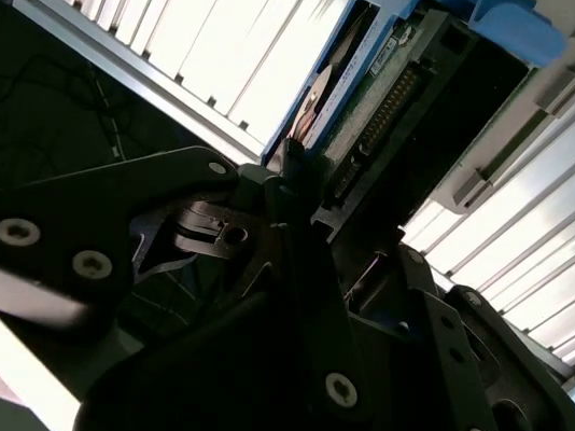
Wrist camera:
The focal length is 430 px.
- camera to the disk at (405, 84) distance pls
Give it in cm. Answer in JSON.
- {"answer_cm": 11.2}
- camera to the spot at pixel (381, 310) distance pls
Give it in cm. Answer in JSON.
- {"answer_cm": 11.7}
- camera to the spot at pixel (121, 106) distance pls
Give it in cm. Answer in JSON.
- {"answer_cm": 134.8}
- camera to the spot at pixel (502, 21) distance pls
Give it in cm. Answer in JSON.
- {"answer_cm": 9.6}
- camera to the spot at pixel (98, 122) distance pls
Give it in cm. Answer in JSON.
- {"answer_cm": 138.7}
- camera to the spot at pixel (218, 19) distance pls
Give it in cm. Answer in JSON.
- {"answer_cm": 39.8}
